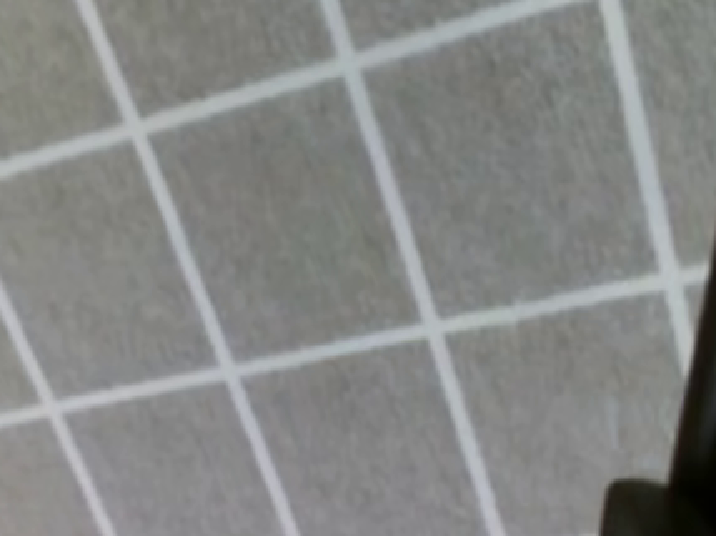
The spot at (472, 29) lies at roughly 0.18 m from the camera.
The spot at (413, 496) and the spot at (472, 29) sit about 0.10 m from each other.
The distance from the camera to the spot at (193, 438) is 0.22 m.
